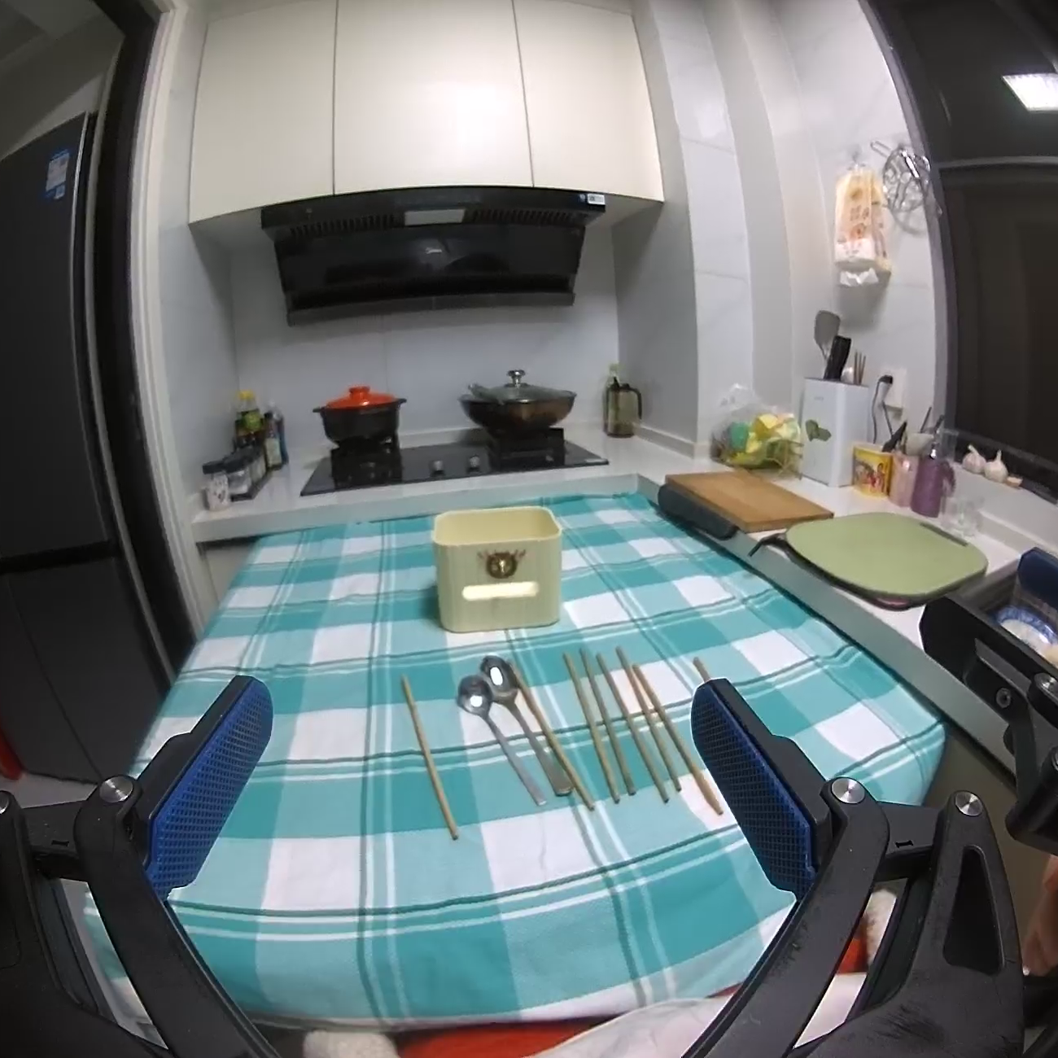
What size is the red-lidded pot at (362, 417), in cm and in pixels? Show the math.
True size ≈ 20.1 cm
Opposite edges: (320, 417), (398, 412)
Size in the image = √((398 - 320)² + (417 - 412)²) = 78 px
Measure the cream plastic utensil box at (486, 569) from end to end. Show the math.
True size ≈ 15.2 cm
Opposite edges: (436, 572), (560, 565)
Size in the image = √((560 - 436)² + (572 - 565)²) = 124 px
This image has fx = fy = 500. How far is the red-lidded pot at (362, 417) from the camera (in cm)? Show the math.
Distance = focal length · true size / size in the image = 500 · 20.1 / 78 = 128.8 cm
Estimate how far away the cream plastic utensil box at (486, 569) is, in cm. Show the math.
Distance = focal length · true size / size in the image = 500 · 15.2 / 124 = 61.3 cm
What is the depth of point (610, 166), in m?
1.02
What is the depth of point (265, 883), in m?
0.29
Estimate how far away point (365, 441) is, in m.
1.25
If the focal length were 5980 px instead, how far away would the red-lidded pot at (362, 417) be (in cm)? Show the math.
Distance = focal length · true size / size in the image = 5980 · 20.1 / 78 = 1541.0 cm
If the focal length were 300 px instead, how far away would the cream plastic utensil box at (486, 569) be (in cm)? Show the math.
Distance = focal length · true size / size in the image = 300 · 15.2 / 124 = 36.8 cm
